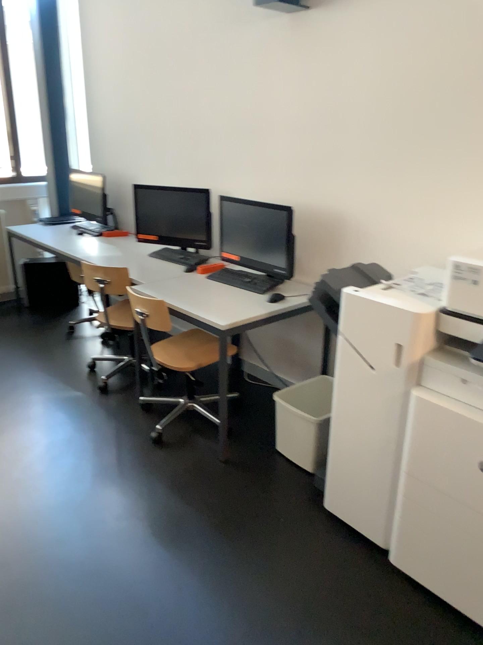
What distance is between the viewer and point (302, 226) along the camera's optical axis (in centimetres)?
299

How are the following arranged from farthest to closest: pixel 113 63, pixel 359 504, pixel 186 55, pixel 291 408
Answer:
pixel 113 63 > pixel 186 55 > pixel 291 408 > pixel 359 504

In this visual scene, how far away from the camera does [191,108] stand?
3.52 m

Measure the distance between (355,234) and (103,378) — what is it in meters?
1.82

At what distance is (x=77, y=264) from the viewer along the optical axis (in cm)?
347

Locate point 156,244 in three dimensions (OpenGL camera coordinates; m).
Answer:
(-0.61, 0.51, -3.85)

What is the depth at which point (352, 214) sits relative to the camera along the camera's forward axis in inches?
107

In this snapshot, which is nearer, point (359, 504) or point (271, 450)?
point (359, 504)

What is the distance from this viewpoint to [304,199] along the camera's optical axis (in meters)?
2.94

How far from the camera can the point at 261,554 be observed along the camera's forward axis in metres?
2.07

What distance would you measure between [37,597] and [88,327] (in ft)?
8.44

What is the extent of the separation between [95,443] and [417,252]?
187cm

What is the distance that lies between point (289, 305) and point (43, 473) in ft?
4.69

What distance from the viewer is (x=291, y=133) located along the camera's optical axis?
2904 mm

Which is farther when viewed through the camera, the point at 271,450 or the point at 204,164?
the point at 204,164

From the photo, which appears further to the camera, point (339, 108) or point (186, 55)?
point (186, 55)

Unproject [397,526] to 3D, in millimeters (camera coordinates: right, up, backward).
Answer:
(561, -753, -1905)

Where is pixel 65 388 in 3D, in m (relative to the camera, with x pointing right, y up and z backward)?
(-1.10, -0.45, -3.34)

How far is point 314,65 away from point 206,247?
1.35 m

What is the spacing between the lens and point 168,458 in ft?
8.73

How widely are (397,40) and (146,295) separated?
66.5 inches

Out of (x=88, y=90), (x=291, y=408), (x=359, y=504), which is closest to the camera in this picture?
(x=359, y=504)

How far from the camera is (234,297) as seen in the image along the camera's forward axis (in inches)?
110
